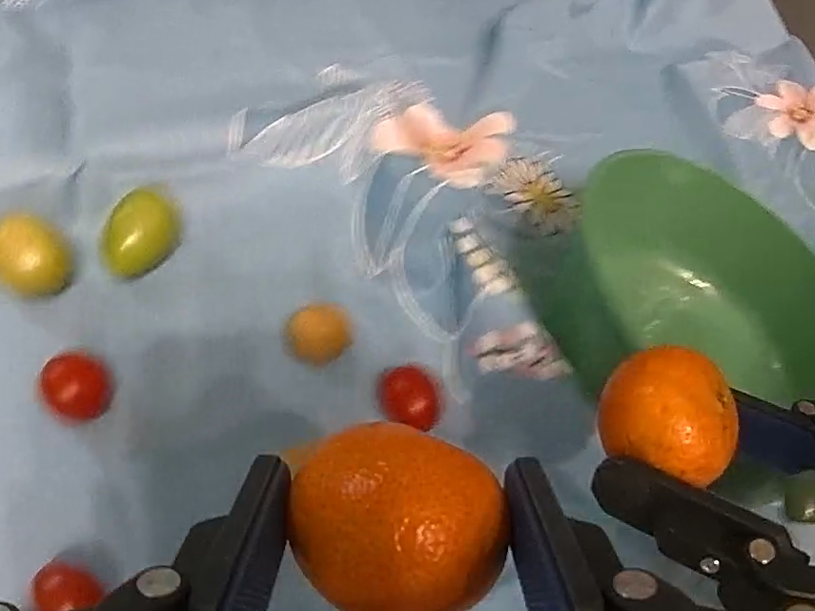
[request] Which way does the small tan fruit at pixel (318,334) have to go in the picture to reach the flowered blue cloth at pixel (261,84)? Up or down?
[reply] Up.
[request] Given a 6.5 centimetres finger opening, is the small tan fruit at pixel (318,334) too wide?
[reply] No.
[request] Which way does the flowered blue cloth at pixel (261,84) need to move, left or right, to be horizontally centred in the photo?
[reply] Right.
